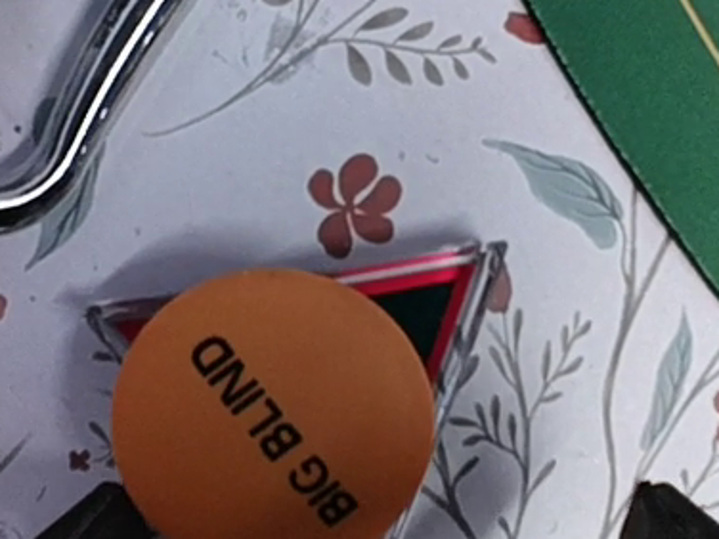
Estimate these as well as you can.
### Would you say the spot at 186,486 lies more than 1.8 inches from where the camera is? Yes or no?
Yes.

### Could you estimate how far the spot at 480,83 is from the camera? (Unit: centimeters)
Approximately 11.3 centimeters.

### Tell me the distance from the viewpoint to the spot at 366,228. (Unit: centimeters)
Approximately 11.0 centimeters.

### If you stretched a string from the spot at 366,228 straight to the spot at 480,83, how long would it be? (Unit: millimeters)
Approximately 34 millimeters.

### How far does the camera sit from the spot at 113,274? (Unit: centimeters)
Approximately 10.2 centimeters.

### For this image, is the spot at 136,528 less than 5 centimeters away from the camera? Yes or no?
No.

